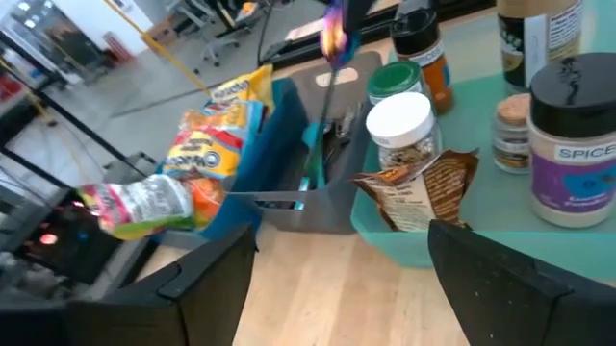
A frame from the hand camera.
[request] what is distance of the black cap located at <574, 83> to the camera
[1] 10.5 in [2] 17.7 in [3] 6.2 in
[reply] [3] 6.2 in
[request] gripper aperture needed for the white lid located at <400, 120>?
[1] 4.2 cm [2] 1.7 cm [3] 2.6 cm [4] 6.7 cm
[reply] [1] 4.2 cm
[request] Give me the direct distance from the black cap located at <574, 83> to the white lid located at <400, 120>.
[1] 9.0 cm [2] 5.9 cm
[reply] [1] 9.0 cm
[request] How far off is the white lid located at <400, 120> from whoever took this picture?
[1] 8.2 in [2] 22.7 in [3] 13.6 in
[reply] [1] 8.2 in
